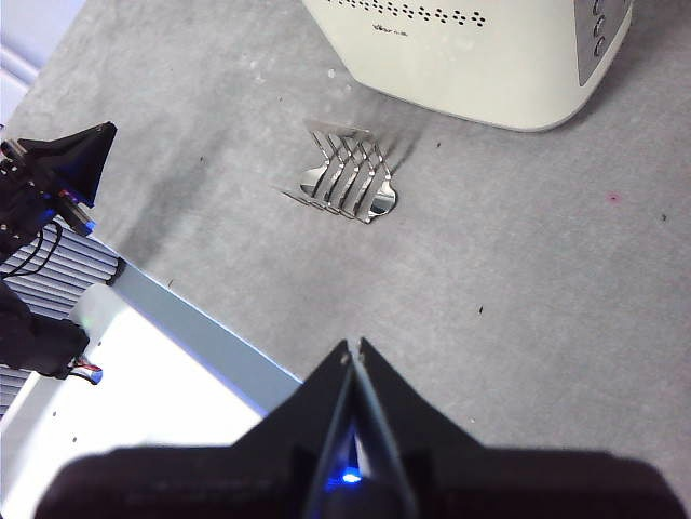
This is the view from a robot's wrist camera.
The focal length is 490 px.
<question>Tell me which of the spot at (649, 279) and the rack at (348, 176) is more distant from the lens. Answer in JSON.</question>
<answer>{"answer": "rack at (348, 176)"}</answer>
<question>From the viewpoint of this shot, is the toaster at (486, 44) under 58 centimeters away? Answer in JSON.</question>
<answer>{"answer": true}</answer>
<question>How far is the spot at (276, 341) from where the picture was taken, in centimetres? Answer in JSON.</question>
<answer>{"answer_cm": 47.2}</answer>
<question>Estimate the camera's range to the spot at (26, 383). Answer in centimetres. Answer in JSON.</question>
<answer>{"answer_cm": 61.6}</answer>
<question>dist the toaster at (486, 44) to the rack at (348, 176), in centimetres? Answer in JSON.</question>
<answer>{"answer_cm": 20.3}</answer>
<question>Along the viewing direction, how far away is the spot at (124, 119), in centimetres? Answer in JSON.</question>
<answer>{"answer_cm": 71.1}</answer>
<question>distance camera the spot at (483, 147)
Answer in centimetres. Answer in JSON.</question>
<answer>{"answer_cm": 44.4}</answer>
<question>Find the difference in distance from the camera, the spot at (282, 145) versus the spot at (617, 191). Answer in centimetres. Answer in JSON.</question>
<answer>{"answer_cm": 17.4}</answer>
